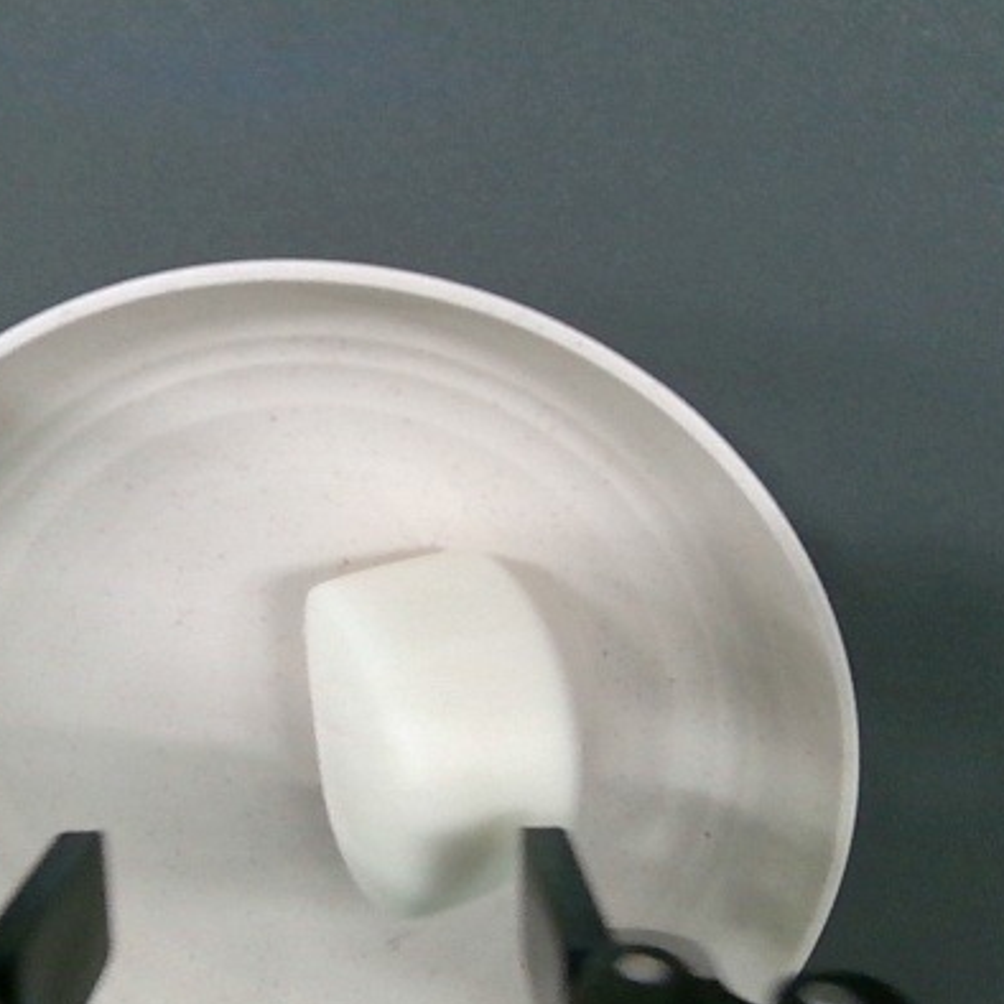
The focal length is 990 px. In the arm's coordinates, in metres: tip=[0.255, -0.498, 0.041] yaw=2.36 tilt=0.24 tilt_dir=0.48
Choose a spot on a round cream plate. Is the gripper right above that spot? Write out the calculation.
Round cream plate: pixel (67, 561)
Going straight down, the gripper lands at: (329, 846)
Gap right in the picture ≈ -0.052 m
Gap up in the picture ≈ 0.047 m
Picture right, in the arm's axes = (cos(yaw), sin(yaw)) = (cos(2.36), sin(2.36)) = (-0.710, 0.704)
Picture up, in the arm's axes = (-sin(yaw), cos(yaw)) = (-0.704, -0.710)
Move = gap right × picture right + gap up × picture up = -0.052 × (-0.710, 0.704) + 0.047 × (-0.704, -0.710) = (0.004, -0.070) m
Goal = tip + move = (0.255, -0.498) + (0.004, -0.070) = (0.259, -0.568) m
Distance to move = √(0.004² + (-0.070)²) = 0.070 m
Lined up (within 0.02 m)? 0.070 ≥ 0.02, so no
